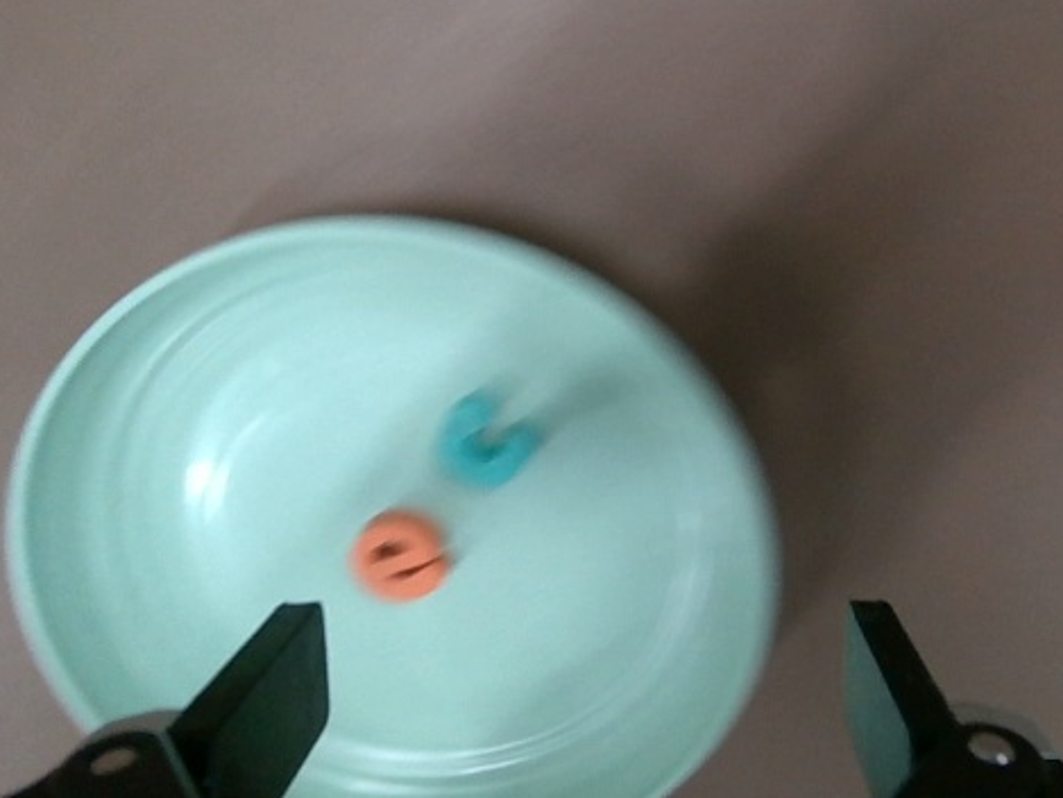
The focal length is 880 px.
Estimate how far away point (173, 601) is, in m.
0.245
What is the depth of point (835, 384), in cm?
23.9
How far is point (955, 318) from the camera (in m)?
0.235
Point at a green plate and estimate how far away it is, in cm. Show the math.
Pixel: (209, 413)
Endpoints: (5, 520), (771, 520)
Span in the image = 771 - 5 = 766 px
True span ~ 19.2 cm
Distance = focal length * true span / span in the image = 880 * 19.2 / 766 = 22.1 cm
